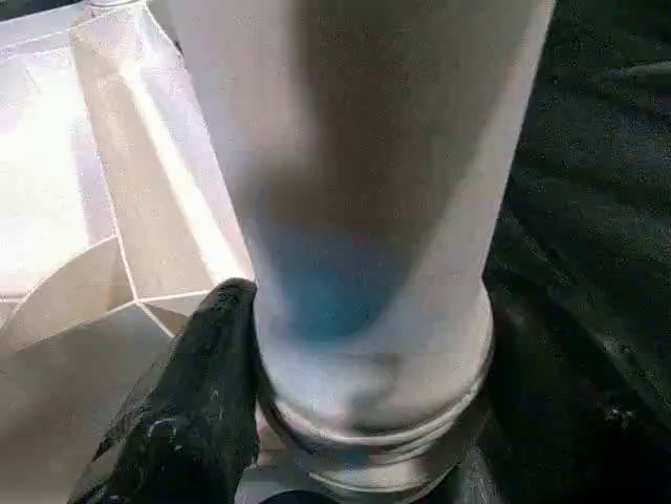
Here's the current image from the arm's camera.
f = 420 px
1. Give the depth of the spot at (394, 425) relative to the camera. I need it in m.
0.079m
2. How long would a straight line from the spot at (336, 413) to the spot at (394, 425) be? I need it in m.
0.011m
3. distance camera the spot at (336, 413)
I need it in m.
0.079m
